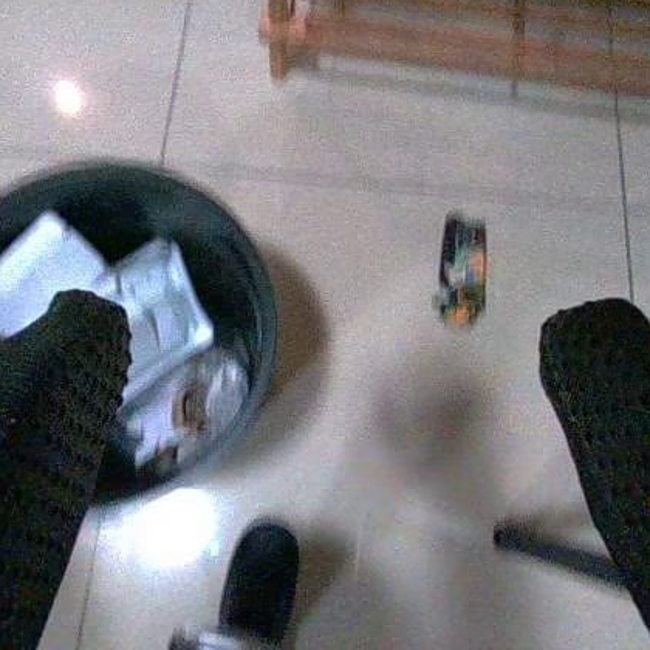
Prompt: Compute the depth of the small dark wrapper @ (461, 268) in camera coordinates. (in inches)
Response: Approx. 26.1 in.

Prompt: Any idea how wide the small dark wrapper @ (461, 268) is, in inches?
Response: Approx. 2.0 in.

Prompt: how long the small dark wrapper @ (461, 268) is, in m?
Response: Approx. 0.121 m.

